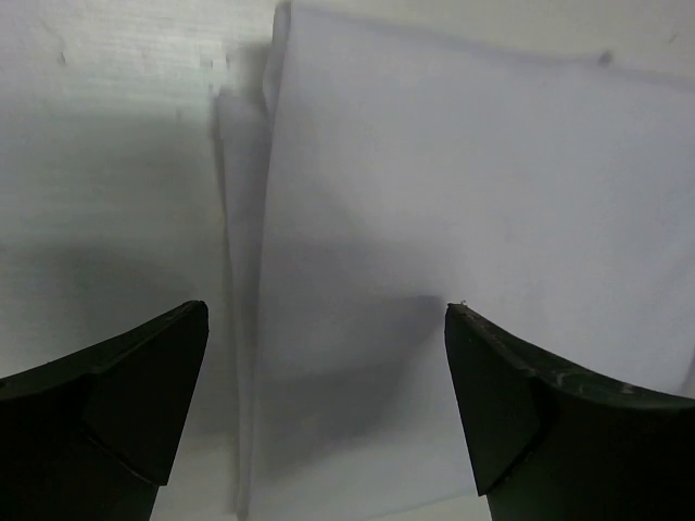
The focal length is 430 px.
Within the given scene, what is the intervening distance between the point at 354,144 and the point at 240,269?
0.06 meters

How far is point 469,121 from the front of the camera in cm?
17.3

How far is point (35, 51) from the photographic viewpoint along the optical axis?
0.12 metres

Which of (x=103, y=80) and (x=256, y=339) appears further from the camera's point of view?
(x=256, y=339)

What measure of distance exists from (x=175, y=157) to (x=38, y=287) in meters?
0.06

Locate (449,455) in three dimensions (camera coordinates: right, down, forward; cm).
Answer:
(6.1, 10.6, 23.5)

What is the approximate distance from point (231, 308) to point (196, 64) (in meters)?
0.09

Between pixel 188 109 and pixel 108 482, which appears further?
pixel 188 109

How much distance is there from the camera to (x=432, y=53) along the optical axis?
6.24 inches

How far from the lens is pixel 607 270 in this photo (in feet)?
0.75

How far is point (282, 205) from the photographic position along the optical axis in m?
0.16

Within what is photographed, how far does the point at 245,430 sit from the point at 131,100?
0.451 feet

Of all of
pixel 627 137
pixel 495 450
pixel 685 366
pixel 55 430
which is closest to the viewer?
pixel 55 430

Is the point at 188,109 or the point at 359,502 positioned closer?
the point at 188,109

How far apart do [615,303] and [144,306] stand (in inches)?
9.58

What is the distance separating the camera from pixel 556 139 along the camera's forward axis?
190 mm

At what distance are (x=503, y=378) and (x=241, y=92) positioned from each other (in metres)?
0.12

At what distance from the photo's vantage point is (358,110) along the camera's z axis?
15.7 cm

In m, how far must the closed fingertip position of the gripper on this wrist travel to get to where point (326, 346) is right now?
0.04

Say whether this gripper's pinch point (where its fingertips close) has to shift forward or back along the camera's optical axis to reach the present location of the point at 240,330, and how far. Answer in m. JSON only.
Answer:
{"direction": "forward", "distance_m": 0.021}

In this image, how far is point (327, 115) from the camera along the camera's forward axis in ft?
0.50

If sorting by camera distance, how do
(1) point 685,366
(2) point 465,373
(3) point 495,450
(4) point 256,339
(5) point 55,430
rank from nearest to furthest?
(5) point 55,430 < (3) point 495,450 < (2) point 465,373 < (4) point 256,339 < (1) point 685,366

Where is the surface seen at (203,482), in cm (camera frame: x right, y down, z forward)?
(-6.0, 9.7, 18.8)

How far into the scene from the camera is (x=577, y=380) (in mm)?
80

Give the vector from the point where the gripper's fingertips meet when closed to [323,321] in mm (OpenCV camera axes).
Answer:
(-2, 7, 32)

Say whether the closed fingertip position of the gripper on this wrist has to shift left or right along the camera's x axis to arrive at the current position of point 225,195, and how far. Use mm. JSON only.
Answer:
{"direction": "left", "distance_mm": 35}

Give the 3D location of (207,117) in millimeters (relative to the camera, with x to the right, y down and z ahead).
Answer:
(-44, -49, 141)
